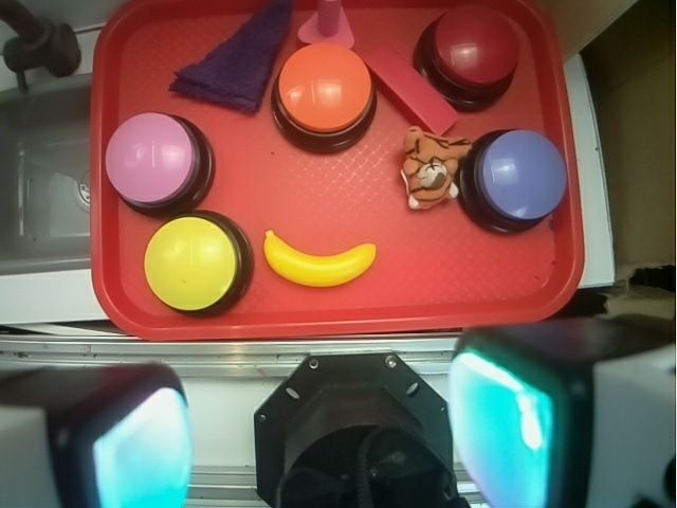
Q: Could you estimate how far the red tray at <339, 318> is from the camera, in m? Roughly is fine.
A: 0.28 meters.
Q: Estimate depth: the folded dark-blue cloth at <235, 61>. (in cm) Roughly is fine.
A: 28 centimeters or so.
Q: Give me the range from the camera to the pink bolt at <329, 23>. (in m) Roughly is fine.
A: Approximately 0.27 meters.
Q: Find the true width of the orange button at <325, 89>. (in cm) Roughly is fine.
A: Probably around 7 centimeters.
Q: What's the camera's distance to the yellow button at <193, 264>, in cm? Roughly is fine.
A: 25 centimeters, roughly.
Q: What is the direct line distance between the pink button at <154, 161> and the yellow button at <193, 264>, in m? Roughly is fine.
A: About 0.08 meters, straight-line.
